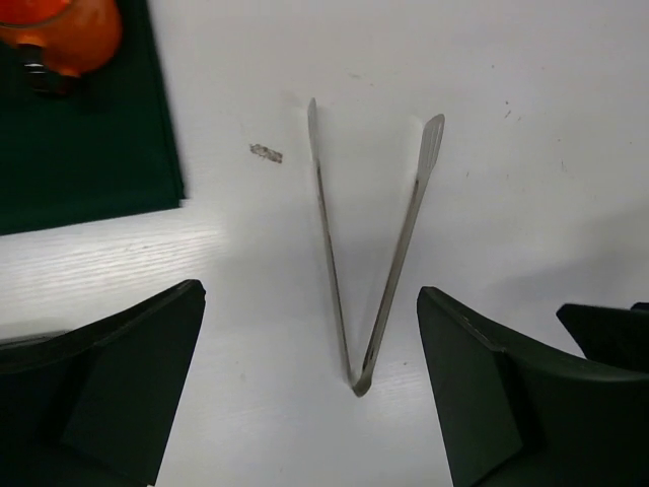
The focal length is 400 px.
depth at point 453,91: 39.7 centimeters
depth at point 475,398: 9.3 centimeters
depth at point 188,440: 35.1 centimeters
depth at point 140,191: 33.1 centimeters
